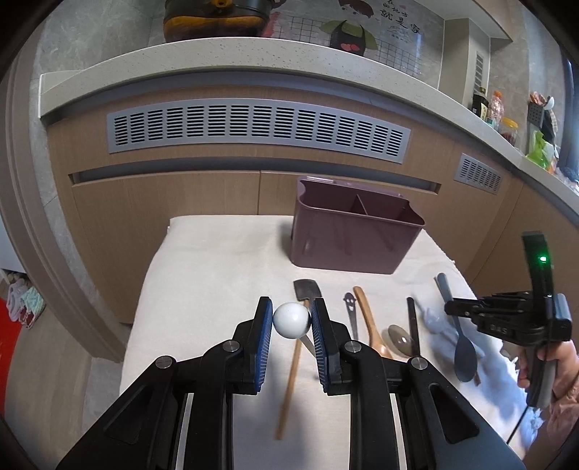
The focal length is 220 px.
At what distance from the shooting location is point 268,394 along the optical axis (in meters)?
0.18

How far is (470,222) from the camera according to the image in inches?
21.72

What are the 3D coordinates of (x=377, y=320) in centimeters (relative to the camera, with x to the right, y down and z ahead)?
(11.3, 9.9, 26.0)

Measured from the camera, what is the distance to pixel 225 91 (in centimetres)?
28.4

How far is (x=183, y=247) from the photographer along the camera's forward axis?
12.82 inches

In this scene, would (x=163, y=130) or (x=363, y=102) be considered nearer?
(x=163, y=130)

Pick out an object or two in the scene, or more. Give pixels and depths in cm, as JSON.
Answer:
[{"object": "white ball-shaped knob", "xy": [290, 320], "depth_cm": 10.4}]

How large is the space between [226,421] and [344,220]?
251 mm

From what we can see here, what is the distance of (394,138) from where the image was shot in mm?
371

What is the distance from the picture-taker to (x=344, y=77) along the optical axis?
274mm

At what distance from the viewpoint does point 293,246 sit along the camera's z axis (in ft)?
1.01

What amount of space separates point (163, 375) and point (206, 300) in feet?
0.70

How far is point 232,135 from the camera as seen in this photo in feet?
1.09

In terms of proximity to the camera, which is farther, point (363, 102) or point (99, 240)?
point (99, 240)

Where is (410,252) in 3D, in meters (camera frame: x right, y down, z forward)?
(0.232, 0.017, 0.387)

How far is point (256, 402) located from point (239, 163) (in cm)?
36.1

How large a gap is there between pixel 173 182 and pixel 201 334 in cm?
28.1

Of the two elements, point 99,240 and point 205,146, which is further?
point 99,240
